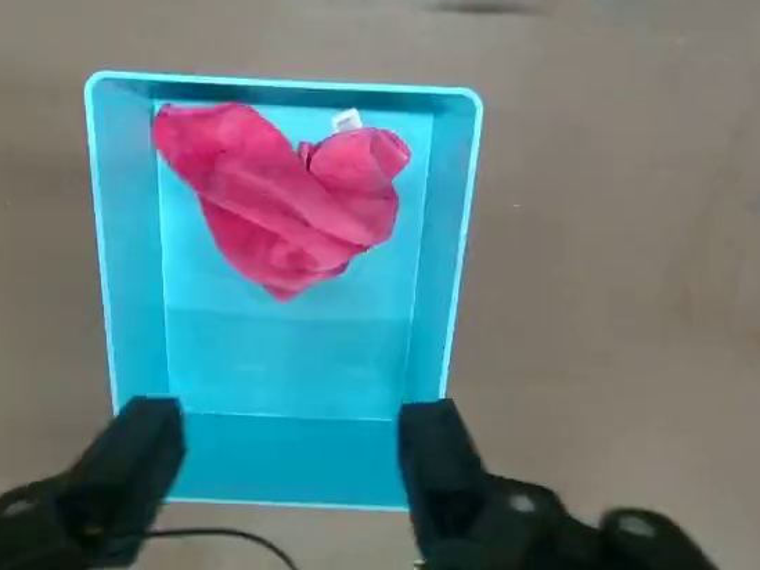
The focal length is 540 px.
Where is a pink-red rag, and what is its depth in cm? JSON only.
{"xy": [285, 202], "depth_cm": 39.7}
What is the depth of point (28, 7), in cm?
39.7
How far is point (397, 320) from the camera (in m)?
0.479
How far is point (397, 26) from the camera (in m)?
0.401
